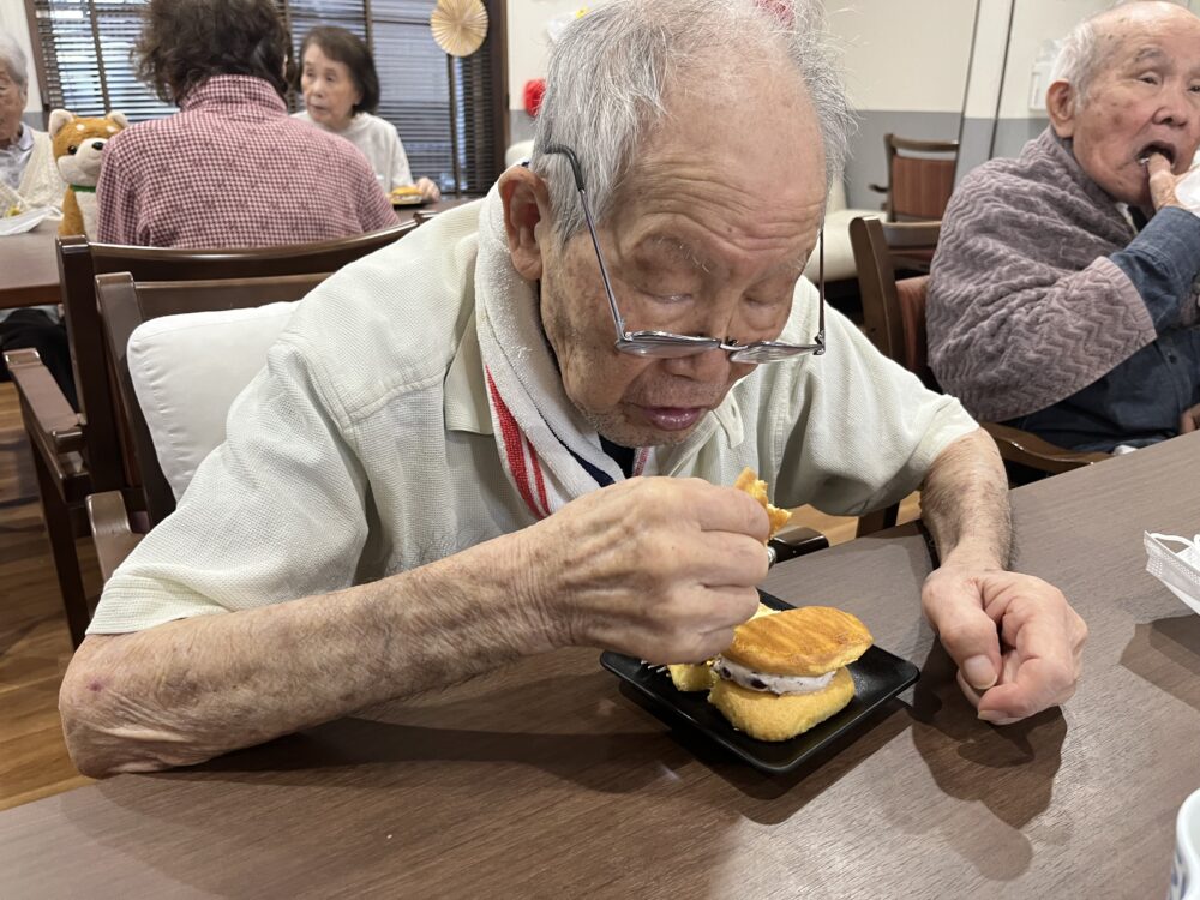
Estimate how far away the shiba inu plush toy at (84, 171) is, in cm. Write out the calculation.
Edge pixels: (98, 116), (91, 241)
Physical span ≈ 34.7 cm
Span in the image = √((98 - 91)² + (241 - 116)²) = 125 px
Focal length ≈ 920 px
Distance from the camera = focal length · physical span / span in the image = 920 · 34.7 / 125 = 255.4 cm
